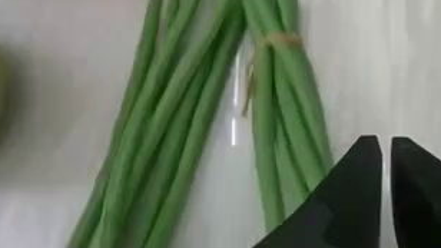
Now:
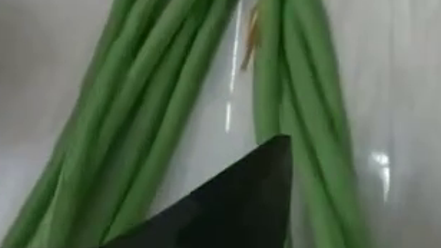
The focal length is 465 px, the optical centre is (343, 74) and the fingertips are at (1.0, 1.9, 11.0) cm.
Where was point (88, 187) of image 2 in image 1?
[124, 217]
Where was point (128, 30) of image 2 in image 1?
[146, 91]
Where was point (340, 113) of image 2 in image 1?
[323, 148]
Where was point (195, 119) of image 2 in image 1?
[205, 159]
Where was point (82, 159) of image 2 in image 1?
[120, 194]
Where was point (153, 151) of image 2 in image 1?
[173, 187]
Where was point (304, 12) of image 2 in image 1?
[291, 65]
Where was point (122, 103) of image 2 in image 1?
[146, 149]
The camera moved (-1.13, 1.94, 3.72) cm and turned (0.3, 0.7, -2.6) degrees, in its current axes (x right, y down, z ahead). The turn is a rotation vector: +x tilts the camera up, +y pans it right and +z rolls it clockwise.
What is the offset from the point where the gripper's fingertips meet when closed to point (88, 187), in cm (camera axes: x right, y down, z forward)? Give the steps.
Match in image 1: (124, 217)
Lens distortion: small
With the camera's turn undone = (124, 217) rotated by (-0.3, -0.7, 2.6) degrees = (110, 210)
Disparity in y = 210 − 187 = 23 px
Pixels from centre = 210 − 74 = 136 px
Depth = (focal length × move down − pixels from centre × move ahead) ÷ disparity = (465 × 1.94 − 136 × 3.72) ÷ 23 = (902.1 − 505.92) ÷ 23 = 396.18 ÷ 23 = 17.2 cm
Right of the camera = (x − centre x) × depth ÷ focal length = (88 − 343) × 17.2 ÷ 465 = -9.4 cm
Down from the camera = (y − centre y) × depth ÷ focal length = (187 − 74) × 17.2 ÷ 465 = 4.2 cm
From the fingertips = (right, down, depth) − fingertips = (-9.4, 4.2, 17.2) − (1.0, 1.9, 11.0) = (-10.4, 2.3, 6.2) cm
If I closed now, would that point be between the fingertips? no
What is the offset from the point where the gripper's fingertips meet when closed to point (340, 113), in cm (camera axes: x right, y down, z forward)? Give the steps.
Match in image 1: (323, 148)
Lens distortion: small
With the camera's turn undone = (323, 148) rotated by (-0.3, -0.7, 2.6) degrees = (314, 149)
Disparity in y = 149 − 113 = 36 px
Pixels from centre = 149 − 74 = 75 px
Depth = (focal length × move down − pixels from centre × move ahead) ÷ disparity = (465 × 1.94 − 75 × 3.72) ÷ 36 = (902.1 − 279) ÷ 36 = 623.1 ÷ 36 = 17.3 cm
Right of the camera = (x − centre x) × depth ÷ focal length = (340 − 343) × 17.3 ÷ 465 = -0.1 cm
Down from the camera = (y − centre y) × depth ÷ focal length = (113 − 74) × 17.3 ÷ 465 = 1.5 cm
From the fingertips = (right, down, depth) − fingertips = (-0.1, 1.5, 17.3) − (1.0, 1.9, 11.0) = (-1.1, -0.4, 6.3) cm
If I closed now, would that point be between the fingertips? no
